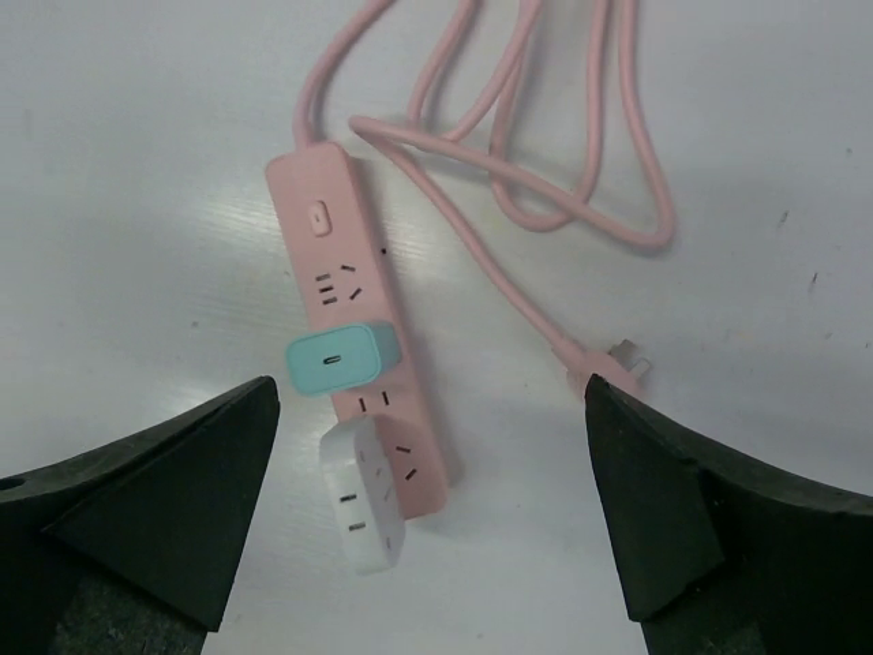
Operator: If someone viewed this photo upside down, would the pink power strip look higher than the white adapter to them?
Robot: No.
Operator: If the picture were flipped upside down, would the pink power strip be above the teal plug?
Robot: No.
